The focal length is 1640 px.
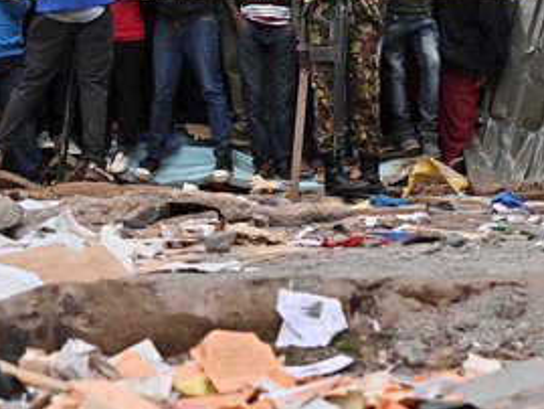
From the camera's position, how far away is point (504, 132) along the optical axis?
39.9 feet

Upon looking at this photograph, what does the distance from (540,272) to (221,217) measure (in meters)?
2.89

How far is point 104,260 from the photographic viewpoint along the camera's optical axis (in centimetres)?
653

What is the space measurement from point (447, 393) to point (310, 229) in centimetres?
368

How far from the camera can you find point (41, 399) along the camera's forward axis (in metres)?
4.90

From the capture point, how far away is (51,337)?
18.4 feet

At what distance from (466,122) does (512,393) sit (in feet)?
23.8

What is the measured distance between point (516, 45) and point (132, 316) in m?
7.06

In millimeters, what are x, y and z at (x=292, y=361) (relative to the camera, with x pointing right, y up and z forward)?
(69, -539, 5650)

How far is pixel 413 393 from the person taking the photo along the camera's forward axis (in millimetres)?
4995

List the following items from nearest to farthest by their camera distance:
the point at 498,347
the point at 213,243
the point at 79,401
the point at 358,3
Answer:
the point at 79,401 < the point at 498,347 < the point at 213,243 < the point at 358,3

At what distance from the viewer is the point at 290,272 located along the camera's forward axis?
6741 millimetres

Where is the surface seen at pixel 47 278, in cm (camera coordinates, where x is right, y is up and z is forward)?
(-88, -29, 640)

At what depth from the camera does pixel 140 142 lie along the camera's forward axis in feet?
38.7

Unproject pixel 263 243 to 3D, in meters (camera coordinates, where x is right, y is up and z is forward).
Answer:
(-0.04, -0.19, 8.08)

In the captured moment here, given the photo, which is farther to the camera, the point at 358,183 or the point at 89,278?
the point at 358,183

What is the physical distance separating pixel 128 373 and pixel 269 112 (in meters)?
6.08

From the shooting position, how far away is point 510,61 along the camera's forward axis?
12.2m

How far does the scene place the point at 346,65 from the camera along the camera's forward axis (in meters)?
10.6

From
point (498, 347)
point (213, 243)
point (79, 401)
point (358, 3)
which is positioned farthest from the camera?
point (358, 3)

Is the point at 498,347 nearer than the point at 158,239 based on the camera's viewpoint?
Yes

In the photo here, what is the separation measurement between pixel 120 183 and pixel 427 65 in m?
2.34

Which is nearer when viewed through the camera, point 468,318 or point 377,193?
point 468,318
